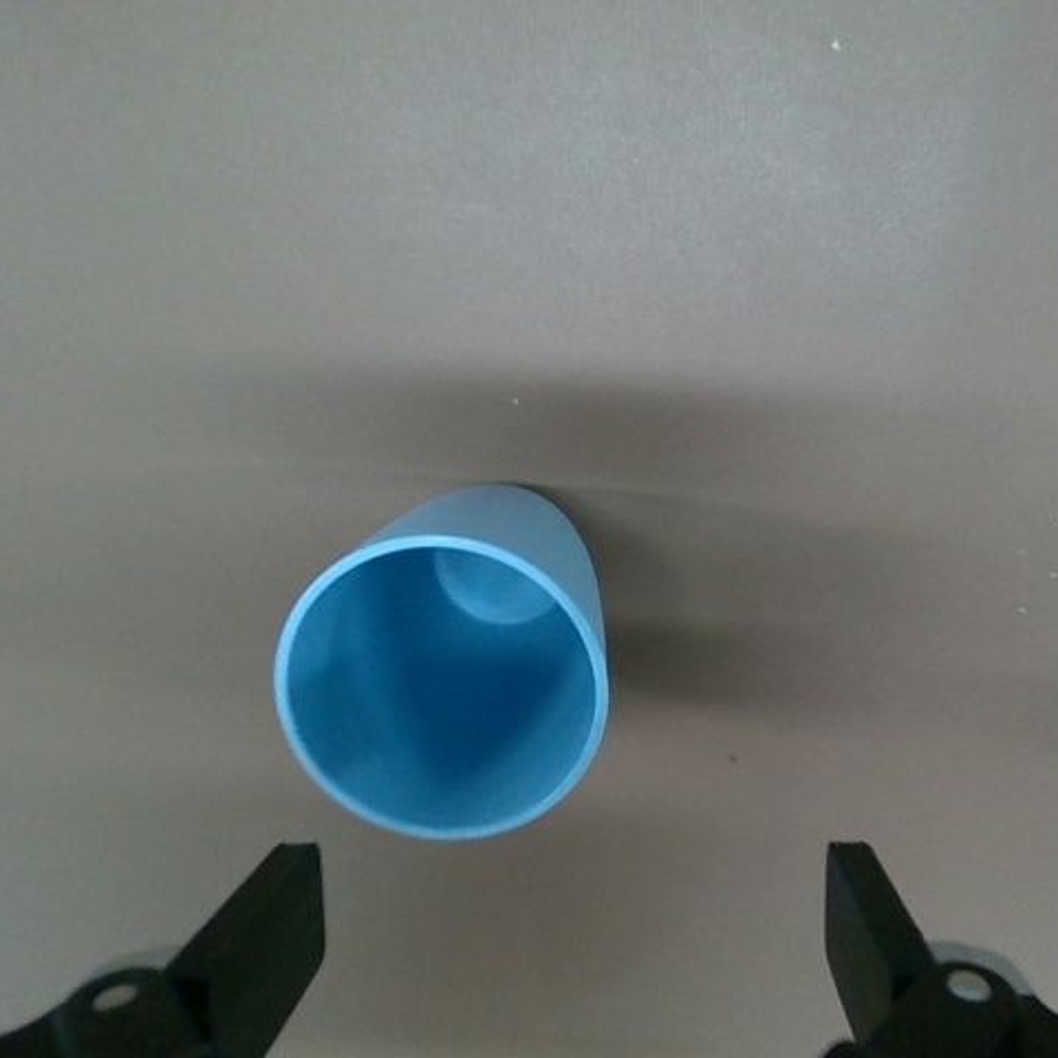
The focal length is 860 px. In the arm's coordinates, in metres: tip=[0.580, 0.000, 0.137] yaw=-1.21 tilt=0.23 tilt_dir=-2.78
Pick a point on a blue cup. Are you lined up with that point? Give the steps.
Blue cup: pixel (439, 660)
Spot straight below the gripper: (589, 716)
Error right in the image ≈ -0.056 m
Error up in the image ≈ -0.020 m (measured in the arm's xy plane; from this camera angle, the point appears above the landing spot)
Image right, in the arm's axes = (cos(yaw), sin(yaw)) = (cos(-1.21), sin(-1.21)) = (0.353, -0.936)
Image up, in the arm's axes = (-sin(yaw), cos(yaw)) = (0.936, 0.353)
Move = error right * image right + error up * image up = -0.056 * (0.353, -0.936) + (-0.020) * (0.936, 0.353) = (-0.038, 0.045) m
Goal = tip + move = (0.580, 0.000) + (-0.038, 0.045) = (0.542, 0.045) m
Length of the move = sqrt((-0.038)^2 + 0.045^2) = 0.059 m
Lined up (within 0.02 m)? 0.059 >= 0.02, so no
